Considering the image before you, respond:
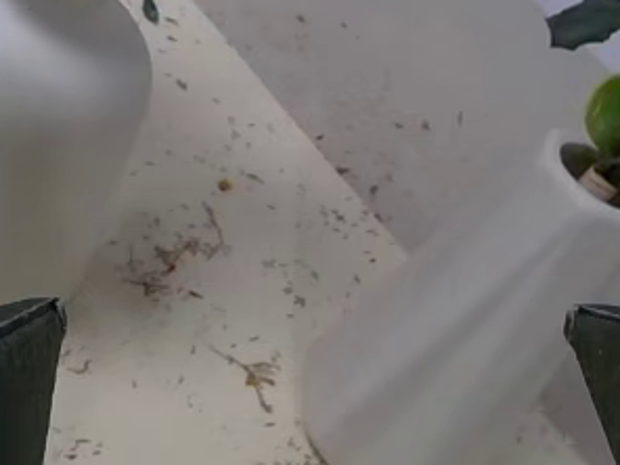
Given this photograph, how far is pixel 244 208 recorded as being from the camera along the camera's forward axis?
1.357ft

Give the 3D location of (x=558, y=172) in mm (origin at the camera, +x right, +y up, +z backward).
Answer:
(78, 19, -269)

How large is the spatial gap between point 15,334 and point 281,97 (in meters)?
0.423

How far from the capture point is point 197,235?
384 mm

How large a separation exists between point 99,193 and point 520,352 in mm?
155

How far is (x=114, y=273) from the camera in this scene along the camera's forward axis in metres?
0.344

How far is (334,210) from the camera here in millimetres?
449

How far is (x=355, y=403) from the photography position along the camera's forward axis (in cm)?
32.1

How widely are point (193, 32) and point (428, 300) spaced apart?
27.1cm

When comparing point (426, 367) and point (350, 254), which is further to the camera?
point (350, 254)

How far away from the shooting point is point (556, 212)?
10.56 inches

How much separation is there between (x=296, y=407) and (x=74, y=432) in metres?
0.097

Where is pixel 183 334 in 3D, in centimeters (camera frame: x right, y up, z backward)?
(-5.3, -4.2, -34.1)

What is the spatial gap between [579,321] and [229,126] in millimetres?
362

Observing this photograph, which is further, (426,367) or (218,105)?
(218,105)

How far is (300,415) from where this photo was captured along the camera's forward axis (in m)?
0.342

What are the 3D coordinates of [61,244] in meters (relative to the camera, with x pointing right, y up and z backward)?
(-0.084, -0.004, -0.277)

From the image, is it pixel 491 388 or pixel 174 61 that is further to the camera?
pixel 174 61

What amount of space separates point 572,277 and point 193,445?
0.148 m

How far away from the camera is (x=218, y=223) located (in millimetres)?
396

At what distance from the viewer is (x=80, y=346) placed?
312 millimetres
